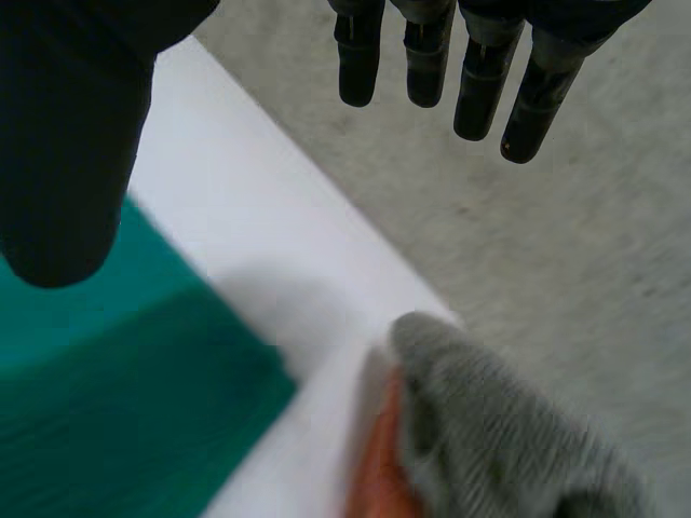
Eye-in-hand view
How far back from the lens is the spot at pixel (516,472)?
0.148 m
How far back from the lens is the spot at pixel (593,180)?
0.518 m
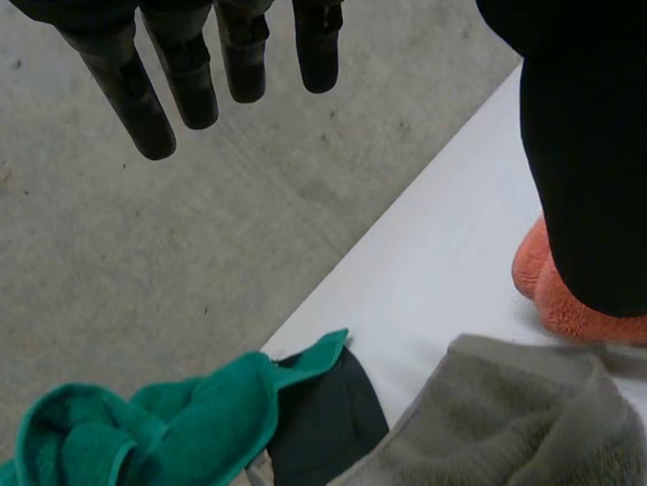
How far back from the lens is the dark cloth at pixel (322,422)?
0.362 m
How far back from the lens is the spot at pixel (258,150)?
0.666 m
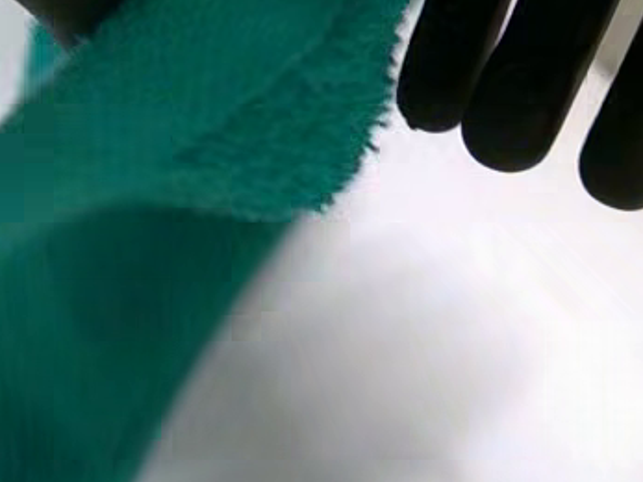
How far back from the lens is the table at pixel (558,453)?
0.303 m
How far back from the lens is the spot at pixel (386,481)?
0.255 m
